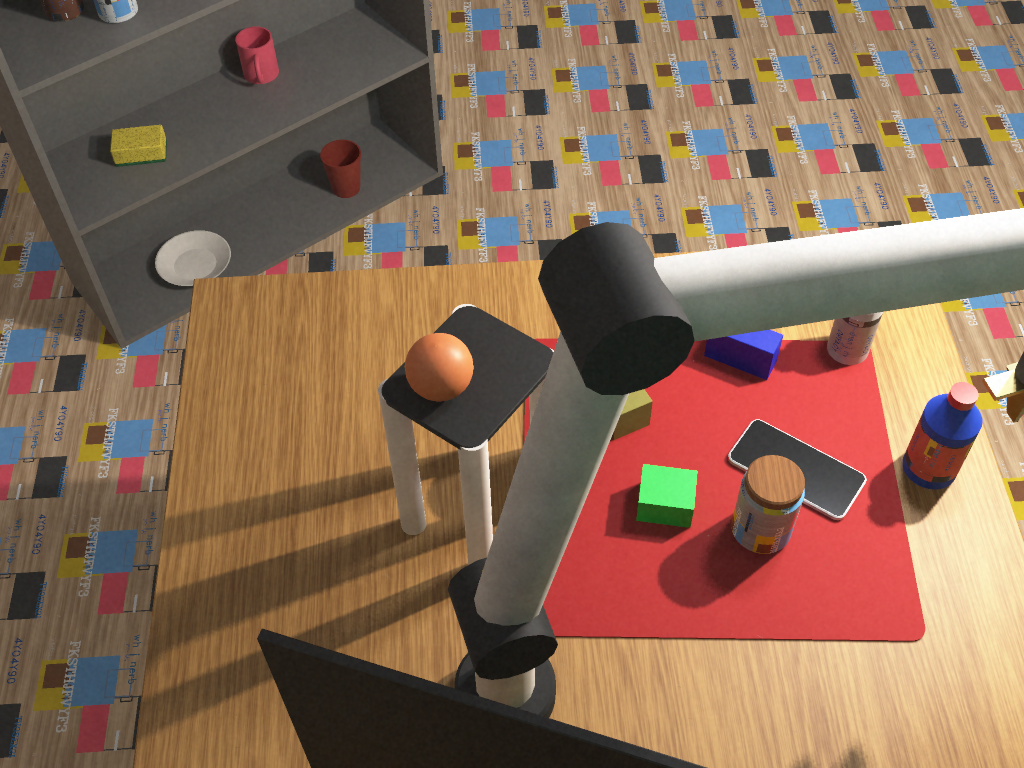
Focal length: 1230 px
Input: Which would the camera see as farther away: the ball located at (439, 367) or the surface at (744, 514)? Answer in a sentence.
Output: I'd go with the surface at (744, 514).
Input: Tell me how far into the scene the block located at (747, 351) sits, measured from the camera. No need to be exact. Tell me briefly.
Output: Looks like 1.5 m.
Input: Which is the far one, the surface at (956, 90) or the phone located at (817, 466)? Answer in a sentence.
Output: The surface at (956, 90) is farther.
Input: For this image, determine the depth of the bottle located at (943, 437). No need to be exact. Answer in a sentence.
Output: Its depth is about 1.4 m.
